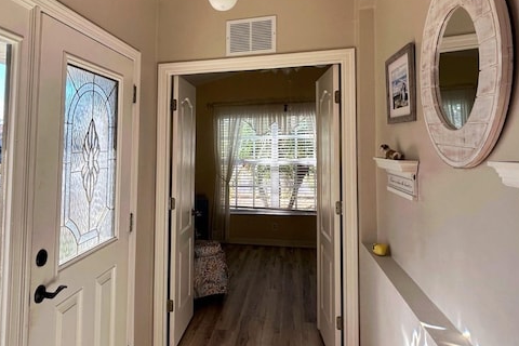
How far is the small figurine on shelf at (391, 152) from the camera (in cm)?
135.4
